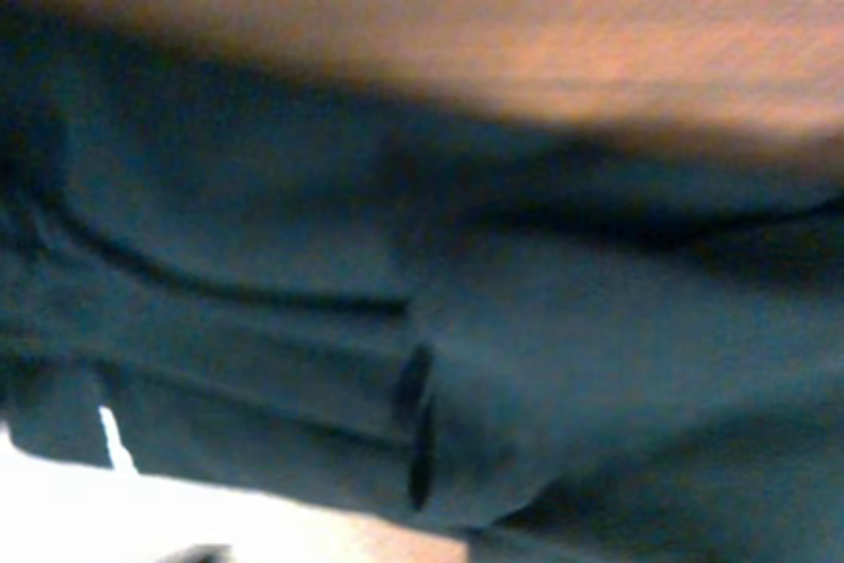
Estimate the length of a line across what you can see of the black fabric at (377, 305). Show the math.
Physical size ≈ 14.0 cm
Edge pixels: (337, 505), (418, 107)
Size in the image = sqrt((418 - 337)^2 + (505 - 107)^2) = 406 px
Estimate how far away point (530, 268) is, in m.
0.181
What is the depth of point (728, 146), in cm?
18.0
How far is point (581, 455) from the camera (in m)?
0.191
